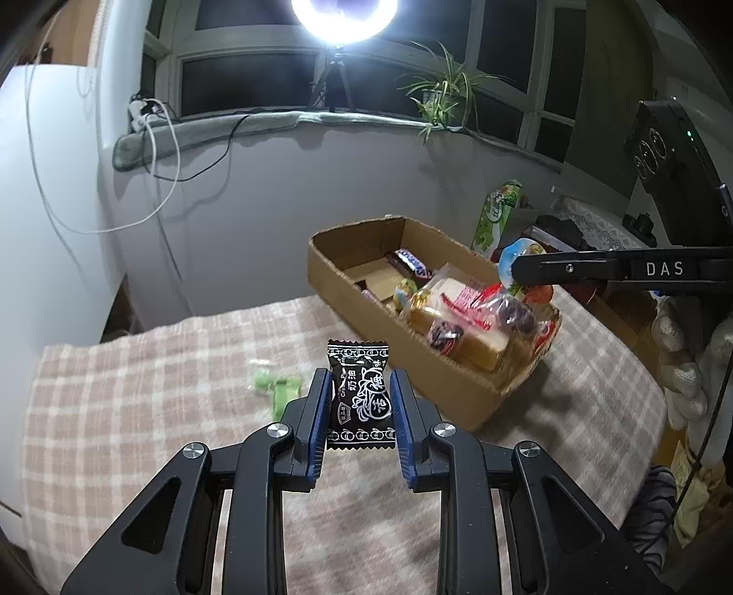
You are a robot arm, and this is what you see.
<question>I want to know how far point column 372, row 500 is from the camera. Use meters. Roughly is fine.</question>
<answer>Looks like 0.16 meters.</answer>
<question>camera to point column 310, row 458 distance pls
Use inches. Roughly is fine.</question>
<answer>It's 3 inches away.</answer>
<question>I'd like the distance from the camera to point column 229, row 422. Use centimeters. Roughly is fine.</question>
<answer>It's roughly 19 centimeters from the lens.</answer>
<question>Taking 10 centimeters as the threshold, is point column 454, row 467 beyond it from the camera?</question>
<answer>no</answer>
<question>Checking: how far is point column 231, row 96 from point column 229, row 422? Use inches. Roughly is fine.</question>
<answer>Somewhere around 52 inches.</answer>
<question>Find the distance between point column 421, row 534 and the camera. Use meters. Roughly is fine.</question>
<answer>I'd say 0.14 meters.</answer>
